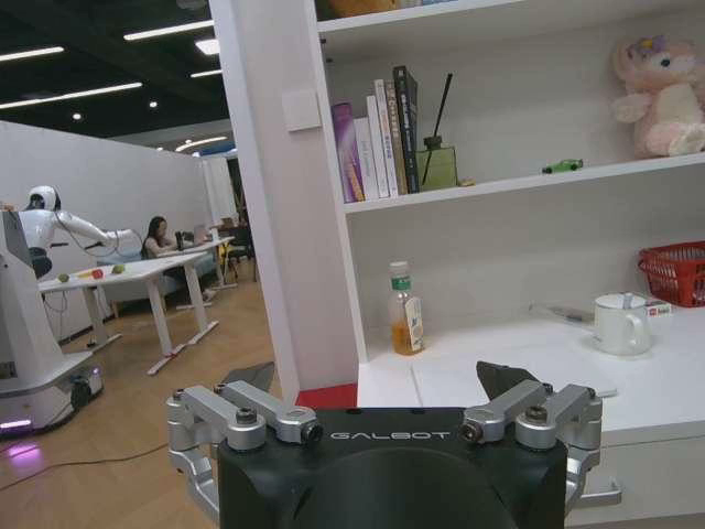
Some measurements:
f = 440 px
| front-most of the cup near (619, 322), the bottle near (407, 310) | cup |
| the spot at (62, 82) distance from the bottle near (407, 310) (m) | 6.56 |
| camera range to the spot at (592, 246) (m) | 1.12 |
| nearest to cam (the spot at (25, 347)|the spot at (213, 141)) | spot at (25, 347) |
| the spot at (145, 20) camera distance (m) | 5.20 |
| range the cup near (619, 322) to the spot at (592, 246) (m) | 0.39 |
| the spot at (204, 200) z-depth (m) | 6.26 |
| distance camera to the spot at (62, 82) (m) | 5.57 |
